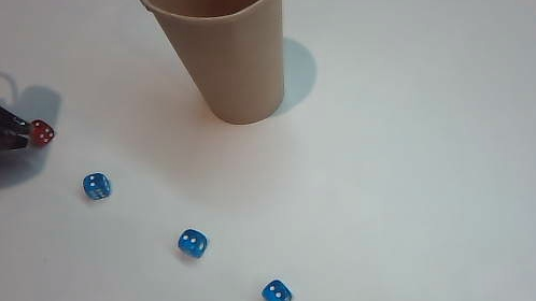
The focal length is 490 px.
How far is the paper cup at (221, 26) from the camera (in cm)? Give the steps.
Actual size ≈ 6.3 cm
Opposite edges: (160, 26), (282, 27)
Apparent size = √((282 − 160)² + (27 − 26)²) = 122 px
Depth = focal length × actual size / apparent size = 490 × 6.3 / 122 = 25.3 cm
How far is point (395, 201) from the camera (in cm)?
27.6
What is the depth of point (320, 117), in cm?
31.2
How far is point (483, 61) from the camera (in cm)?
32.2
